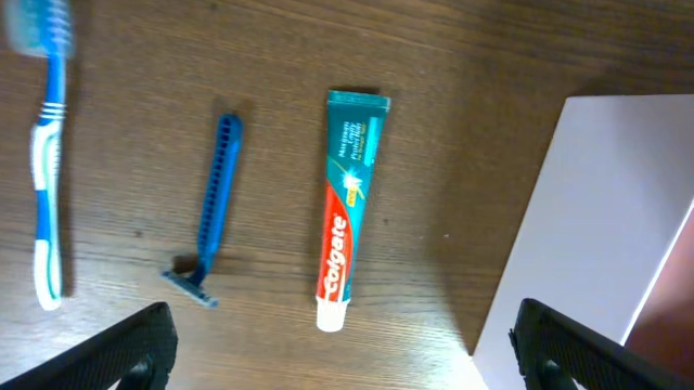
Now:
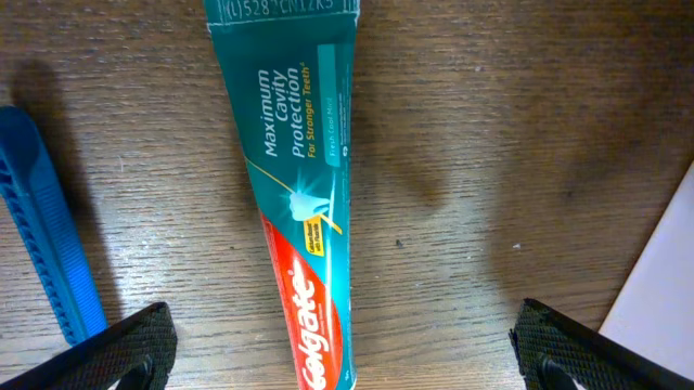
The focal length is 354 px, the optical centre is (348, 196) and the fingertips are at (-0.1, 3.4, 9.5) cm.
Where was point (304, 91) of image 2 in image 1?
[361, 133]
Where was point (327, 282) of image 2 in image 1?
[352, 222]
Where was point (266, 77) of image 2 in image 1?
[347, 124]
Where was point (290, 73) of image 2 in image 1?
[357, 125]
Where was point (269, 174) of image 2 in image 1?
[338, 164]
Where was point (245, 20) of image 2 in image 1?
[344, 102]
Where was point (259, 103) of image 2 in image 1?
[341, 134]
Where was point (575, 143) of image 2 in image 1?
[475, 184]
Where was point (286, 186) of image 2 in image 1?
[344, 171]
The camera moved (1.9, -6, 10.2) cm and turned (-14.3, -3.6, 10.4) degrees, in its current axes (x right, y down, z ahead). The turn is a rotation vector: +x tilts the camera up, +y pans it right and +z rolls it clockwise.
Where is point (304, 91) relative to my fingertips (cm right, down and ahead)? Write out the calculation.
Same point in image 1: (361, 133)
Lens distortion: small
With the camera's turn undone = (361, 133) rotated by (14.3, 3.6, -10.4) degrees = (364, 32)
Parallax in x = 364 − 304 = 60 px
Pixels from centre = 364 − 348 = 16 px
Depth = (focal length × move right − pixels from centre × move ahead) ÷ parallax = (354 × 1.9 − 16 × 10.2) ÷ 60 = (672.6 − 163.2) ÷ 60 = 509.4 ÷ 60 = 8.5 cm
Right of the camera = (x − centre x) × depth ÷ focal length = (304 − 348) × 8.5 ÷ 354 = -1.1 cm
Down from the camera = (y − centre y) × depth ÷ focal length = (91 − 196) × 8.5 ÷ 354 = -2.5 cm
From the fingertips = (right, down, depth) − fingertips = (-1.1, -2.5, 8.5) − (-0.1, 3.4, 9.5) = (-1.0, -5.9, -1.0) cm
Would the fingertips close on that exact spot? no
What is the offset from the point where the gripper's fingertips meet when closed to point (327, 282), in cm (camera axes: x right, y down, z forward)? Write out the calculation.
Same point in image 1: (352, 222)
Lens distortion: small
With the camera's turn undone = (352, 222) rotated by (14.3, 3.6, -10.4) degrees = (371, 130)
Parallax in y = 130 − 282 = -152 px
Pixels from centre = 130 − 196 = -66 px
Depth = (focal length × move down − pixels from centre × move ahead) ÷ parallax = (354 × (-6) − (-66) × 10.2) ÷ (-152) = (-2124 − (-673.2)) ÷ (-152) = -1450.8 ÷ (-152) = 9.5 cm
Right of the camera = (x − centre x) × depth ÷ focal length = (327 − 348) × 9.5 ÷ 354 = -0.6 cm
Down from the camera = (y − centre y) × depth ÷ focal length = (282 − 196) × 9.5 ÷ 354 = 2.3 cm
From the fingertips = (right, down, depth) − fingertips = (-0.6, 2.3, 9.5) − (-0.1, 3.4, 9.5) = (-0.5, -1.1, 0.0) cm
Would the fingertips close on that exact spot? yes
